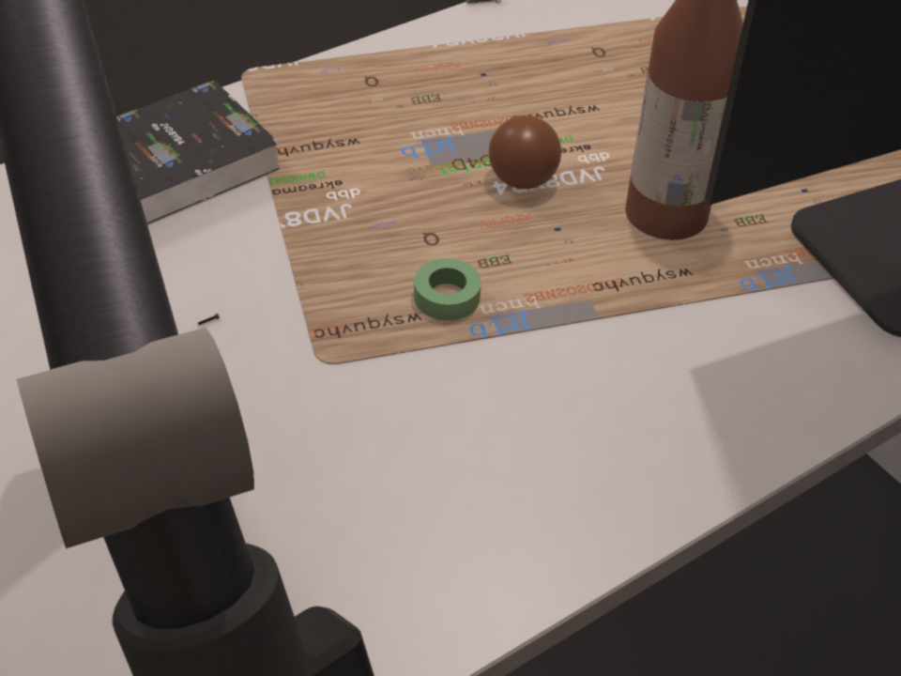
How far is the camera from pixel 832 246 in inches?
45.72

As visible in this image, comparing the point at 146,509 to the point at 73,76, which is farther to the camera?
the point at 73,76

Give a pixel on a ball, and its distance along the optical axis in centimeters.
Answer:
(525, 152), 116.9 centimeters

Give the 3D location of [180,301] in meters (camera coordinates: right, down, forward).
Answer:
(-0.226, -0.030, 1.105)

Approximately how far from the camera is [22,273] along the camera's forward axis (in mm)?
1123

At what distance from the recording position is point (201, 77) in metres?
2.446

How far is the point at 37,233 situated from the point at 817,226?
830mm

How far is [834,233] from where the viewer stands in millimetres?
1174

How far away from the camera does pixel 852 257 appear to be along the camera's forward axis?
3.779 ft

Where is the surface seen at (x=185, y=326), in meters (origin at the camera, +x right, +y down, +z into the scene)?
(-0.219, -0.010, 1.086)

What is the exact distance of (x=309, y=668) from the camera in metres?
0.537

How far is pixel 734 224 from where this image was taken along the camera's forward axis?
1193mm

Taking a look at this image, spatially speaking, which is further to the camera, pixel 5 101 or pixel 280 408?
pixel 280 408

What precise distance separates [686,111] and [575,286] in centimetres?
17.4

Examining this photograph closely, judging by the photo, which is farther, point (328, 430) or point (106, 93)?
point (328, 430)

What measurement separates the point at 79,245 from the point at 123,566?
0.400 feet

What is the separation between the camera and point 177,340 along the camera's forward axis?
1.578 ft

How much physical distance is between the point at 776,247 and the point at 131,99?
153.8 cm
